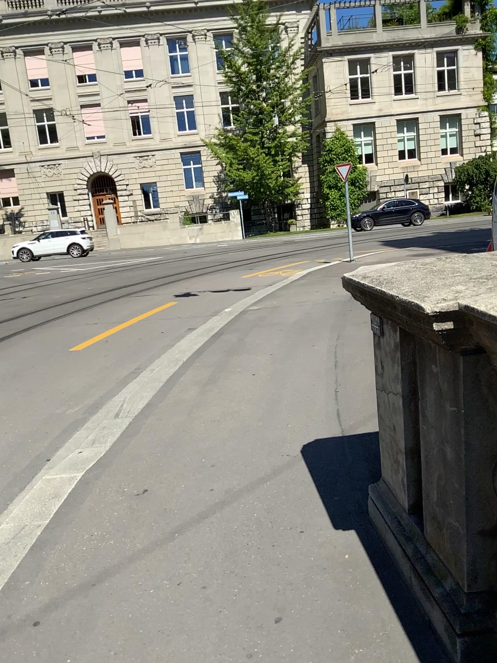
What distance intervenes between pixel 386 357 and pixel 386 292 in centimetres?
39

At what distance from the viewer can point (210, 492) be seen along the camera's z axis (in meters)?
2.73

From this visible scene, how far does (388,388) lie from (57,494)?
216cm

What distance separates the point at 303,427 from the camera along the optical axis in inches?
138

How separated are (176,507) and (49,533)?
1.92 feet

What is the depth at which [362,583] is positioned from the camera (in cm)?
197

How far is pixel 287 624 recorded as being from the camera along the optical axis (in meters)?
1.83

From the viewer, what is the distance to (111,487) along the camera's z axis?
2.93m

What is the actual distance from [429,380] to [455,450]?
22 centimetres

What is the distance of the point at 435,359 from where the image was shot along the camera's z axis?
155cm

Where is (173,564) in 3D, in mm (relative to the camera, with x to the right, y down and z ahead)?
(-304, 940, 2207)

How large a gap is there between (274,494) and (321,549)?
1.58 feet

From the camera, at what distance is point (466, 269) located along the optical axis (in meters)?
1.71

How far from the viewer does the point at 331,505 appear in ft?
8.20

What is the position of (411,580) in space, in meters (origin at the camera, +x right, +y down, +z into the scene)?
(0.54, 0.83, 1.84)

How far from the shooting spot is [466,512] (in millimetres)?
1507

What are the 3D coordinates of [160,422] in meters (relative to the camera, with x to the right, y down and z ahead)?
(-0.62, 0.64, 3.81)

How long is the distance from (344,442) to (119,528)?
1319mm
